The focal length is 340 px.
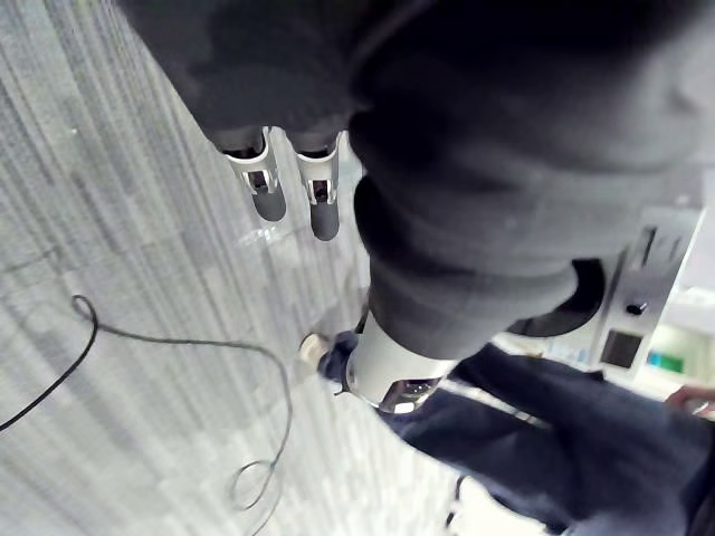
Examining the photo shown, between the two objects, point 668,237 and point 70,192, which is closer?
point 70,192

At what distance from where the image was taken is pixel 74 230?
0.52 m

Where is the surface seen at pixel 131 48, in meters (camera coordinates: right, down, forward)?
(-0.355, -0.356, 0.497)

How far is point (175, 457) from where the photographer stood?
0.78 m

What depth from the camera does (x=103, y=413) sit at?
63.3cm

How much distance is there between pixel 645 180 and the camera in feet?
0.22

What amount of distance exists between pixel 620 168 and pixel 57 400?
80.1cm

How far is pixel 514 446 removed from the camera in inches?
26.99

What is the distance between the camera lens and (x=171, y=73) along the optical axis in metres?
0.06

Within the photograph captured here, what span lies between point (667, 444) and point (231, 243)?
36.23 inches

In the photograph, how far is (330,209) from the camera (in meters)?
0.18

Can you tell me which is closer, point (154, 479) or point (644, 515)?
point (644, 515)

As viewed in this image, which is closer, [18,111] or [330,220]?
[330,220]

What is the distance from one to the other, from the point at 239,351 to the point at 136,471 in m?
0.32

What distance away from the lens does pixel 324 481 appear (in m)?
1.25

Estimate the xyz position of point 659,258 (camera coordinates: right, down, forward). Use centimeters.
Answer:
(69.0, -5.9, 77.9)

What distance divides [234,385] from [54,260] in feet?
1.50

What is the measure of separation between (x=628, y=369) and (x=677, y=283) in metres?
0.27

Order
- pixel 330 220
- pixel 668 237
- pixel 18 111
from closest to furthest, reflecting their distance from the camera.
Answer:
pixel 330 220 < pixel 18 111 < pixel 668 237

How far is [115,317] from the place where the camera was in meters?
0.60

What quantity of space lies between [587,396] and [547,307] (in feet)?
2.61

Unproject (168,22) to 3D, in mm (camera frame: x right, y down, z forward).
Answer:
(-32, -43, 54)

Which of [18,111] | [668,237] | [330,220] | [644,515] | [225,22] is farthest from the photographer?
[668,237]
